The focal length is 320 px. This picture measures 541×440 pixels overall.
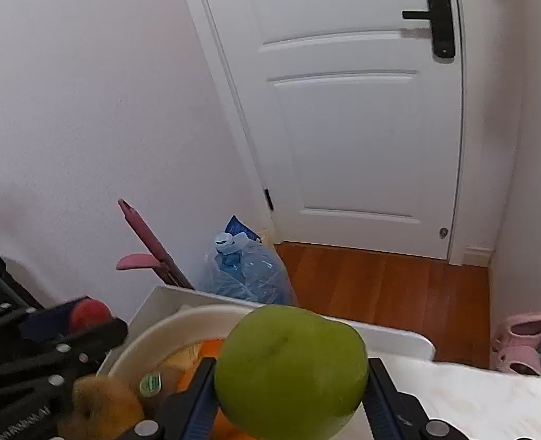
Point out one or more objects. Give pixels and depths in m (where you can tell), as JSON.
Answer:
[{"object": "water jug", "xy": [246, 268]}, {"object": "green apple", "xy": [291, 378], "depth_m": 0.083}, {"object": "white bowl", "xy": [142, 341], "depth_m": 0.246}, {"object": "white door", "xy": [356, 101], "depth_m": 0.920}]

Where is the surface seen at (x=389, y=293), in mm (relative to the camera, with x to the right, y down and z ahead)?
(447, 265, 1117)

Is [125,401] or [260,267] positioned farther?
[260,267]

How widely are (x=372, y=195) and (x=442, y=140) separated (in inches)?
13.31

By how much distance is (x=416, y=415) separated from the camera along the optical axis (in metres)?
0.068

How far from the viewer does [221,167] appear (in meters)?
1.149

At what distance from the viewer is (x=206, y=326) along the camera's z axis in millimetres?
253

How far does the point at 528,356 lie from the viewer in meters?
0.406

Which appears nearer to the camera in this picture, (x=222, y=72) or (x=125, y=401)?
(x=125, y=401)

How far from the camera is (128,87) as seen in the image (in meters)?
0.773

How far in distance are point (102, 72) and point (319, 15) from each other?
60.9cm

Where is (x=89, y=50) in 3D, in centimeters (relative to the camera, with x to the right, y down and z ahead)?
(-46.7, -46.8, 65.2)

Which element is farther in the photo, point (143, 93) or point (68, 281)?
point (143, 93)

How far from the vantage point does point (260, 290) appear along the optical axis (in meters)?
0.832

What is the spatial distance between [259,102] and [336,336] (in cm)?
106.6

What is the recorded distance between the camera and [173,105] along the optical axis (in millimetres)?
920

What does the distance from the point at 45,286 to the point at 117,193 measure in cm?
30.4

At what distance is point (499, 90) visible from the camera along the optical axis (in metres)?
0.681
